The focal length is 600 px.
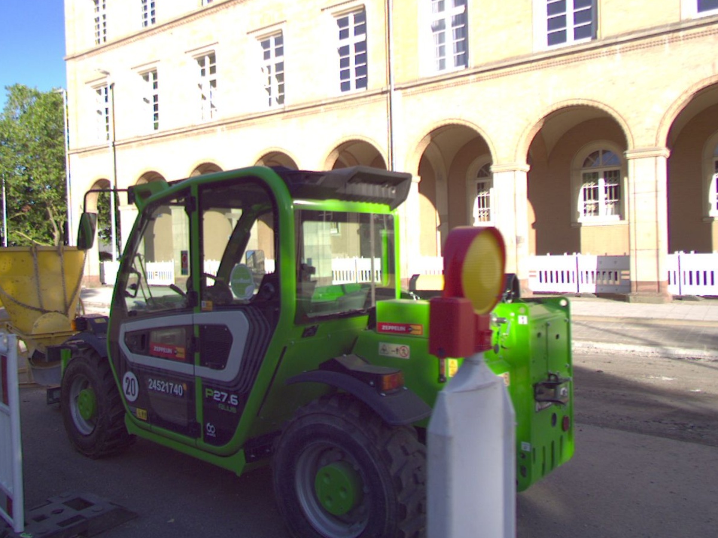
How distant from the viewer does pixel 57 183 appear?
41.4 metres

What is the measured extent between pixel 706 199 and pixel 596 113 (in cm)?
348

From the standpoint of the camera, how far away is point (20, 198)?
44240mm

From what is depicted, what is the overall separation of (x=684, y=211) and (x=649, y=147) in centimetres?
348

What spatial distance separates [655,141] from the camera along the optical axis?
14.3 metres

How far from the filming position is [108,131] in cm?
2368

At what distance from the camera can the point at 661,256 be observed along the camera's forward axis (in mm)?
14344

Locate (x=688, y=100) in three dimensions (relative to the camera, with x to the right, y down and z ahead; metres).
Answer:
(7.17, -3.64, 14.34)

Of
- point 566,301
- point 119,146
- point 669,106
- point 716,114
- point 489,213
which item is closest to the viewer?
point 489,213

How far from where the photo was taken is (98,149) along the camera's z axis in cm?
2395

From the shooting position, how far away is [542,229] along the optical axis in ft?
4.59

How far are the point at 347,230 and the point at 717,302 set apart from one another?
43.2 feet

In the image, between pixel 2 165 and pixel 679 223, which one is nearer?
pixel 679 223

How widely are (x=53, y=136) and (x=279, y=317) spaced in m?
45.0

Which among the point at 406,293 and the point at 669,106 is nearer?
the point at 406,293

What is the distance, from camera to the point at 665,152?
46.6ft

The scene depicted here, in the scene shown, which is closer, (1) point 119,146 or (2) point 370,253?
(2) point 370,253

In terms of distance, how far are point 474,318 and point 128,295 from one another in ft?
7.53

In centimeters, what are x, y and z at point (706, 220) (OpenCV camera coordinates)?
(870, -122, 1668)

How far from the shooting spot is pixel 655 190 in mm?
14374

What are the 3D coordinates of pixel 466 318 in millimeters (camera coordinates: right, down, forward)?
(493, 225, 2933)

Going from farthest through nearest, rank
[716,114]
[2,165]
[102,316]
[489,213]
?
[2,165]
[716,114]
[102,316]
[489,213]

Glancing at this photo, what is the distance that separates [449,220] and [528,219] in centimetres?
17
